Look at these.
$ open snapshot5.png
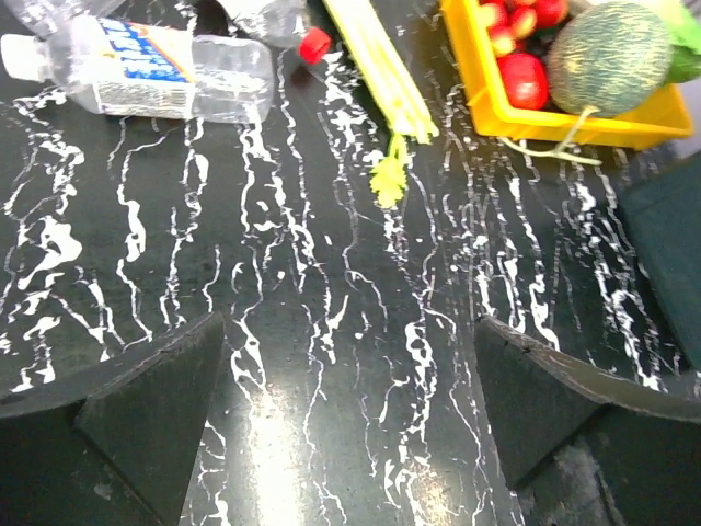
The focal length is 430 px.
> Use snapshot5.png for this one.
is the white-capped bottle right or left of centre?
left
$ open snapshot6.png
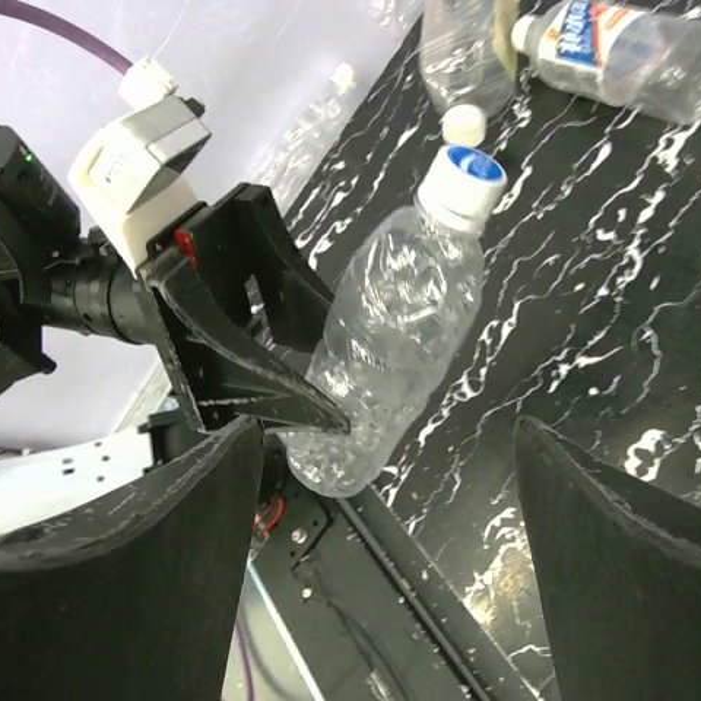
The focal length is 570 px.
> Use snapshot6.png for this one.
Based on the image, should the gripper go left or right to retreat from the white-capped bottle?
left
